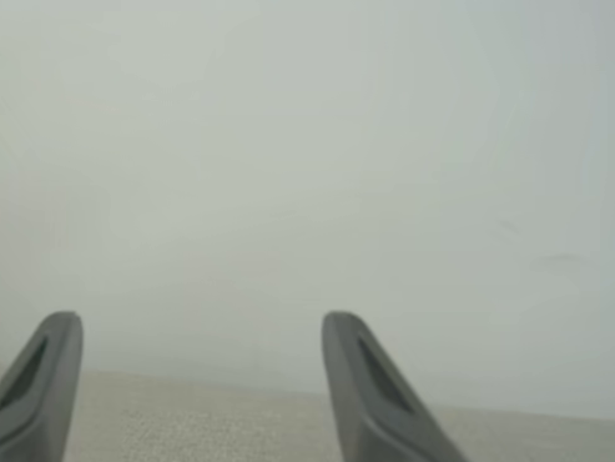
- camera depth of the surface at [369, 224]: 23 in.
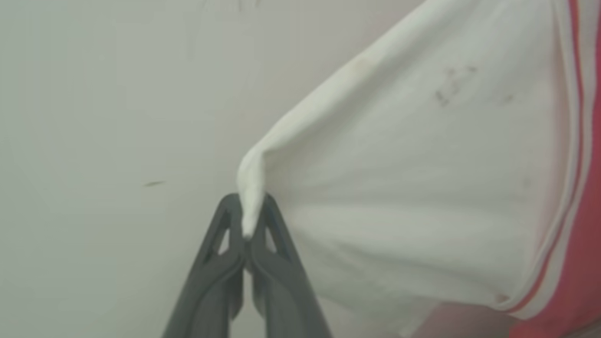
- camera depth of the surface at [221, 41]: 6 in.
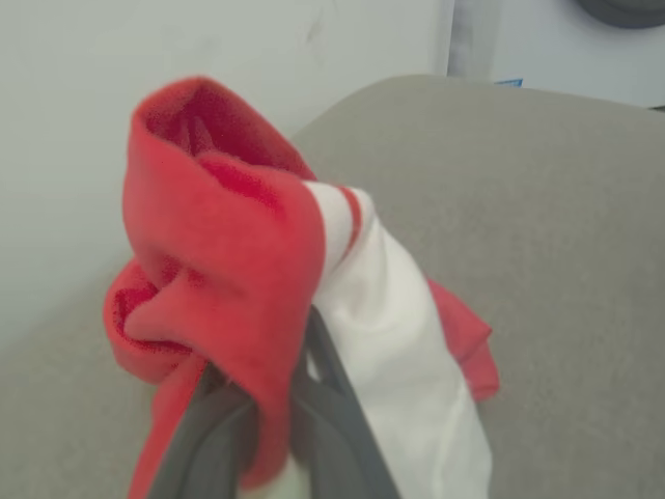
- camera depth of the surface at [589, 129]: 20 in.
